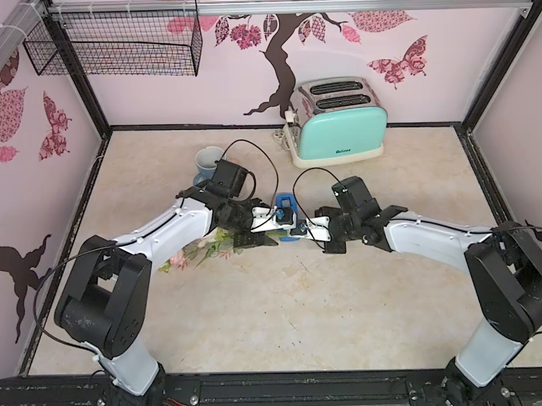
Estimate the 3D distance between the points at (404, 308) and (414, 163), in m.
0.443
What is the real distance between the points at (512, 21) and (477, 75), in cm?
18.8
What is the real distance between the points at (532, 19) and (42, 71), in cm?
119.0
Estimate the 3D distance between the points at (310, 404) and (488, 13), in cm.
103.5
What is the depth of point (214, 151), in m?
1.037
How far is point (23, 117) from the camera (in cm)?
87.0
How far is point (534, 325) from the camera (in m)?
0.466
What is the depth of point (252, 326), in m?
0.844
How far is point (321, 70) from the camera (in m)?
1.137
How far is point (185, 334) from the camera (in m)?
0.842
